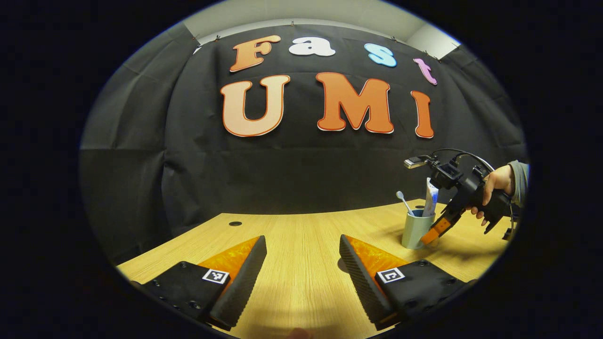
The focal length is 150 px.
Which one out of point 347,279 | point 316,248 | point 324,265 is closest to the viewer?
point 347,279

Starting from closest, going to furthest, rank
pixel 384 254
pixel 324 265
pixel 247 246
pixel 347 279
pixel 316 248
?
1. pixel 384 254
2. pixel 247 246
3. pixel 347 279
4. pixel 324 265
5. pixel 316 248

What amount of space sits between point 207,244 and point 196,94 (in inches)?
28.46

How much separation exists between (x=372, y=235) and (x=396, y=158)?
44.1 cm

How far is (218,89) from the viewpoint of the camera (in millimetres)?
530

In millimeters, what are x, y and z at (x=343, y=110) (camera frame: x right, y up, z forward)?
(174, 303, 572)

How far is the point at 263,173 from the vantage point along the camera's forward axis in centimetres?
61.5

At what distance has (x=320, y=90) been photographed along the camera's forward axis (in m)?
0.55

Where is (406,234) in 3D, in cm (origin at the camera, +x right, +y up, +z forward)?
(28.0, -18.5, 30.1)

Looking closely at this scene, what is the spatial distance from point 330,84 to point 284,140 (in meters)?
0.36

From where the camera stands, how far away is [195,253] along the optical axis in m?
0.28

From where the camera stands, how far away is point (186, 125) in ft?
1.61

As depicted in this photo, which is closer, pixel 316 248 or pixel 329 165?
pixel 316 248

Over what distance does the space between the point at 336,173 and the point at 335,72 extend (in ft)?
1.78

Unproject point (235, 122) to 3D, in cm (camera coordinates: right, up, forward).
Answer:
(-28.0, 24.6, 55.5)

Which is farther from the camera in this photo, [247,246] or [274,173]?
[274,173]

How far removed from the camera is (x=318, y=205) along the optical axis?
0.65 metres

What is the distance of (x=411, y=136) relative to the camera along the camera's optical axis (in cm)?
61.1

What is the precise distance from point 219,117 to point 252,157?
0.27 meters

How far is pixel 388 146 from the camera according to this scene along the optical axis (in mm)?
619

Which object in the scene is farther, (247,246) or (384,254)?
(247,246)

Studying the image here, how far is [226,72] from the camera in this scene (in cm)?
51.2

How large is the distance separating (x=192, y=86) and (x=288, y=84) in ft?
1.58
